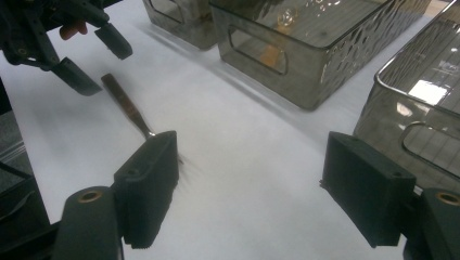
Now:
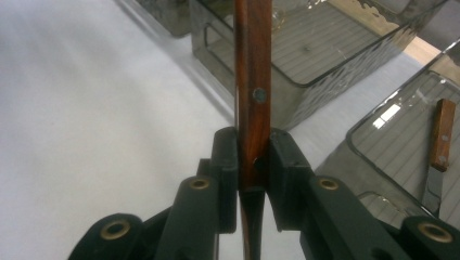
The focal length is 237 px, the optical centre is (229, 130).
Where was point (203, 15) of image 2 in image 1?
[226, 20]
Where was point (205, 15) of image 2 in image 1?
[227, 19]
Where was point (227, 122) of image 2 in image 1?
[263, 107]
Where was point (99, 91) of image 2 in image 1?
[149, 103]
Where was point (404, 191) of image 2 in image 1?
[445, 109]
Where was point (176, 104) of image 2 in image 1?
[215, 101]
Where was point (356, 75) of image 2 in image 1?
[377, 40]
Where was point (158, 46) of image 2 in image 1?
[191, 60]
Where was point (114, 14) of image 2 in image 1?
[150, 45]
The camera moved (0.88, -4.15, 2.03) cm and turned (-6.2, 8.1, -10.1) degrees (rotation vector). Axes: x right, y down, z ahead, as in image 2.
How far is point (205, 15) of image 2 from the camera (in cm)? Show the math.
Match in image 1: (227, 19)
Lens distortion: small
Without the rotation = (227, 19) rotated by (6.2, -8.1, 10.1) degrees = (216, -16)
Shift in y = -16 - 15 = -31 px
Pixels from centre = -16 - 130 = -146 px
Depth = (focal length × move down - pixels from centre × move ahead) / shift = (237 × (-4.15) - (-146) × 2.03) / (-31) = (-983.55 - (-296.38)) / (-31) = -687.17 / (-31) = 22.2 cm
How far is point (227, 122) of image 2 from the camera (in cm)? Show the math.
Match in image 1: (263, 107)
Lens distortion: small
Without the rotation = (263, 107) rotated by (6.2, -8.1, 10.1) degrees = (235, 85)
Shift in y = 85 - 122 = -37 px
Pixels from centre = 85 - 130 = -45 px
Depth = (focal length × move down - pixels from centre × move ahead) / shift = (237 × (-4.15) - (-45) × 2.03) / (-37) = (-983.55 - (-91.35)) / (-37) = -892.2 / (-37) = 24.1 cm
